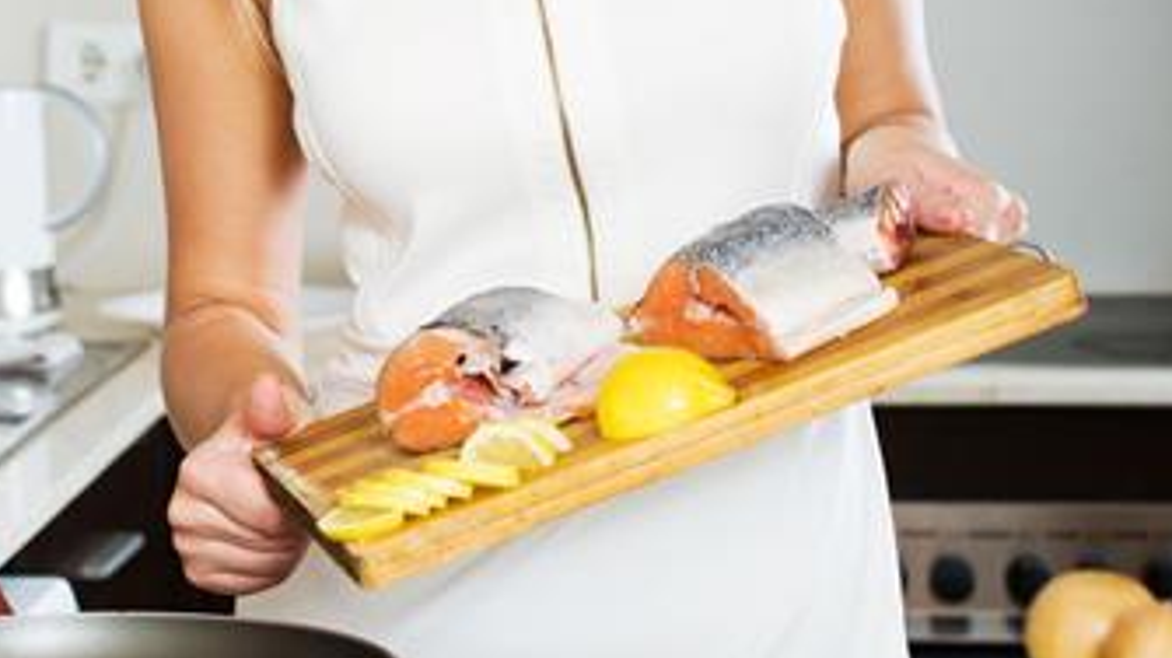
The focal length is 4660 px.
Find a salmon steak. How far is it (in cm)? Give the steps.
Position in the image: (778, 281)
Edge pixels: (631, 330), (911, 236)
Size in the image = sqrt((911 - 631)**2 + (330 - 236)**2) = 295 px
Actual size ~ 13.8 cm
Distance from the camera = focal length * actual size / size in the image = 4660 * 13.8 / 295 = 218.0 cm
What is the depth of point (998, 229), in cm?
225.8
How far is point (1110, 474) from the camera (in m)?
3.435
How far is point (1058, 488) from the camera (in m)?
3.454
